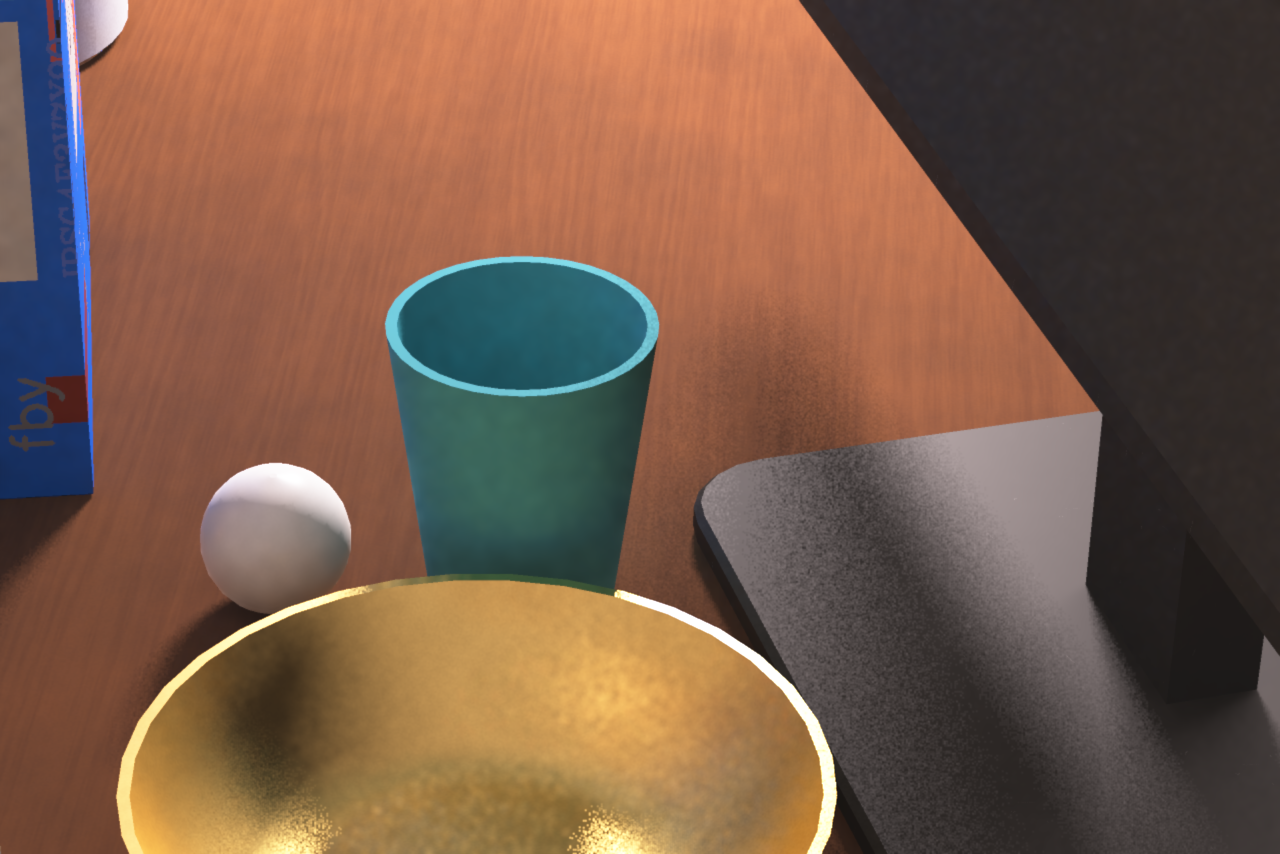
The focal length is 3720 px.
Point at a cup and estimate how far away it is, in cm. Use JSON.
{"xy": [522, 447], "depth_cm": 93.6}
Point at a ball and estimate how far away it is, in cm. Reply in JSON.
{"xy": [275, 538], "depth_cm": 96.3}
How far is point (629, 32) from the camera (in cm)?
128.6
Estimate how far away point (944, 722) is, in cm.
93.6
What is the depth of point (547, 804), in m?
0.915
